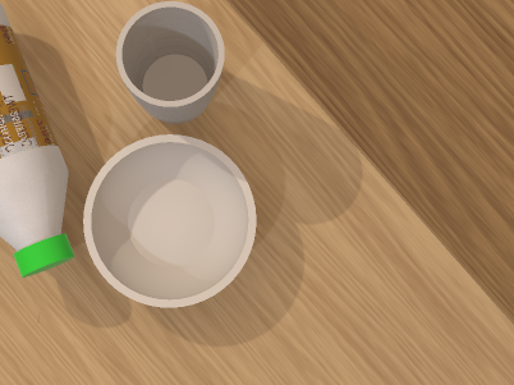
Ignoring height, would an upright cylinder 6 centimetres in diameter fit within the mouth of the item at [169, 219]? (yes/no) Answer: Yes.
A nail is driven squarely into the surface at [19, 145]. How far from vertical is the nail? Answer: Approximately 27°.
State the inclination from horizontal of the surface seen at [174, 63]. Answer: Approximately 0°.
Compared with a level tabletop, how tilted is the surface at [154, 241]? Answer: Approximately 0°.
